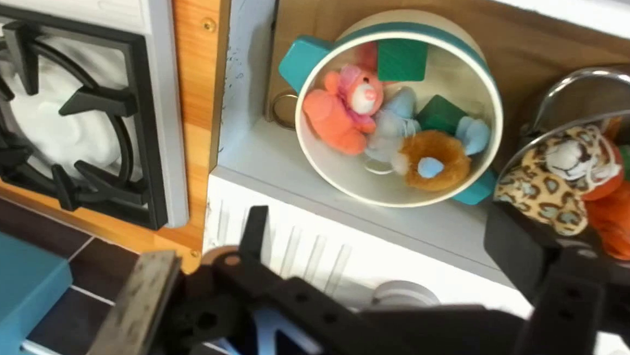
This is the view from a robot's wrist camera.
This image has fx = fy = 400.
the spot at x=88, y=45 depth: 0.215 m
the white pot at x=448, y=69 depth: 0.265 m
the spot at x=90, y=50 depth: 0.216 m
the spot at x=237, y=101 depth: 0.274 m
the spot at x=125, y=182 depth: 0.257 m
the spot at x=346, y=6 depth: 0.268 m
